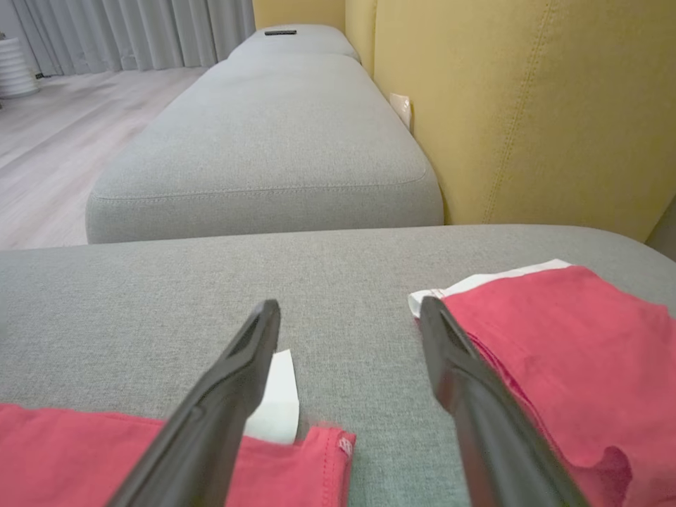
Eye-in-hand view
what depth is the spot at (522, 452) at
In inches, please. roughly 2.3 inches
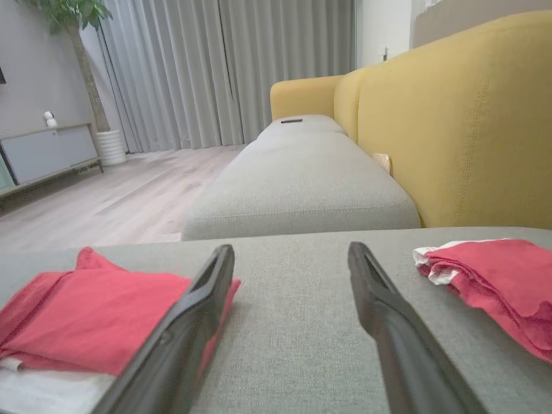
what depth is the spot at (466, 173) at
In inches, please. roughly 20.5 inches
